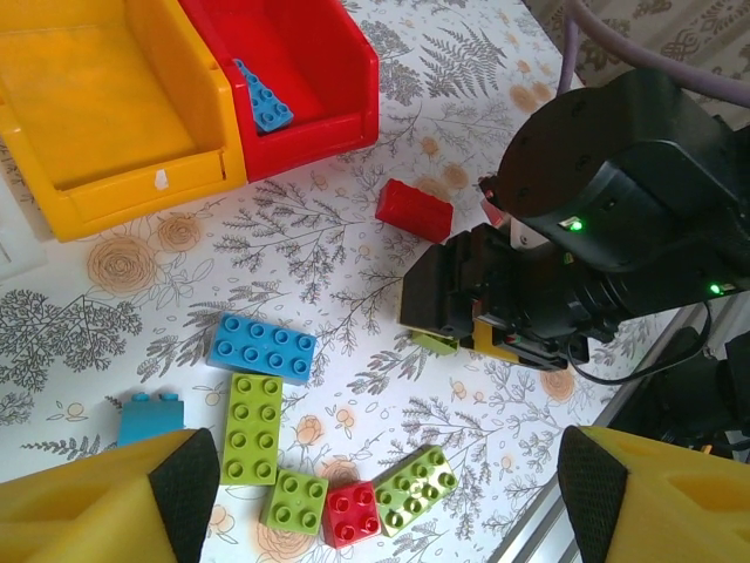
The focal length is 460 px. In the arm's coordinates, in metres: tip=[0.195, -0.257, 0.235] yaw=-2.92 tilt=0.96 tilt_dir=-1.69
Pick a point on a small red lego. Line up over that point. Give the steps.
Small red lego: pixel (353, 514)
Spot straight below the gripper: (237, 476)
Gap right in the picture ≈ 0.073 m
Gap up in the picture ≈ -0.021 m
Picture right, in the arm's axes = (cos(yaw), sin(yaw)) = (cos(-2.92), sin(-2.92)) = (-0.976, -0.220)
Picture up, in the arm's axes = (-sin(yaw), cos(yaw)) = (0.220, -0.976)
Move = gap right × picture right + gap up × picture up = 0.073 × (-0.976, -0.220) + (-0.021) × (0.220, -0.976) = (-0.076, 0.004) m
New position = tip + move = (0.195, -0.257) + (-0.076, 0.004) = (0.119, -0.253) m
Distance to move = √((-0.076)² + 0.004²) = 0.076 m
Lined up to begin with (within 0.02 m)? 0.076 ≥ 0.02, so no
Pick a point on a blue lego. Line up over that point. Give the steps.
Blue lego: pixel (264, 104)
Spot straight below the gripper: (237, 476)
Gap right in the picture ≈ -0.014 m (measured in the arm's xy plane; from this camera angle, the point appears right of the landing spot)
Gap up in the picture ≈ 0.267 m
Picture right, in the arm's axes = (cos(yaw), sin(yaw)) = (cos(-2.92), sin(-2.92)) = (-0.976, -0.220)
Picture up, in the arm's axes = (-sin(yaw), cos(yaw)) = (0.220, -0.976)
Move = gap right × picture right + gap up × picture up = -0.014 × (-0.976, -0.220) + 0.267 × (0.220, -0.976) = (0.072, -0.258) m
New position = tip + move = (0.195, -0.257) + (0.072, -0.258) = (0.267, -0.515) m
Distance to move = √(0.072² + (-0.258)²) = 0.268 m
Lined up to begin with (within 0.02 m)? 0.268 ≥ 0.02, so no
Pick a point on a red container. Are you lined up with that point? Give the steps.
Red container: pixel (334, 60)
Spot straight below the gripper: (237, 476)
Gap right in the picture ≈ 0.034 m
Gap up in the picture ≈ 0.311 m
Picture right, in the arm's axes = (cos(yaw), sin(yaw)) = (cos(-2.92), sin(-2.92)) = (-0.976, -0.220)
Picture up, in the arm's axes = (-sin(yaw), cos(yaw)) = (0.220, -0.976)
Move = gap right × picture right + gap up × picture up = 0.034 × (-0.976, -0.220) + 0.311 × (0.220, -0.976) = (0.035, -0.311) m
New position = tip + move = (0.195, -0.257) + (0.035, -0.311) = (0.230, -0.568) m
Distance to move = √(0.035² + (-0.311)²) = 0.313 m
Lined up (within 0.02 m)? 0.313 ≥ 0.02, so no
